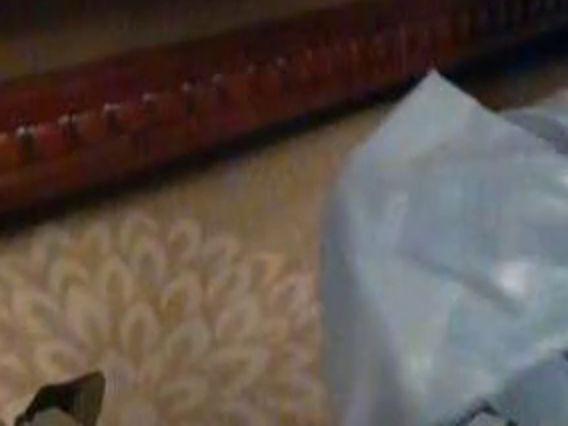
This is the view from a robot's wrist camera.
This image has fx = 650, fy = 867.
Operator: Tell me which of pixel column 259, row 47 and pixel column 509, row 95 is more distant from the lens.
Robot: Pixel column 509, row 95
Operator: Looking at this photo, is pixel column 305, row 319 or pixel column 67, row 35 farther from where the picture was taken?
Robot: Pixel column 305, row 319
Operator: Depth estimate for pixel column 83, row 183, please.
Robot: 59.7 cm
Operator: Has pixel column 219, row 253 got more than 110 cm of space between it and the camera? Answer yes or no.
Robot: No
Operator: Give me the depth of pixel column 225, row 87.
Robot: 65.6 cm
Operator: Estimate how far pixel column 83, row 183 lies from pixel column 259, row 47 in the physical scene.
Robot: 20.9 cm
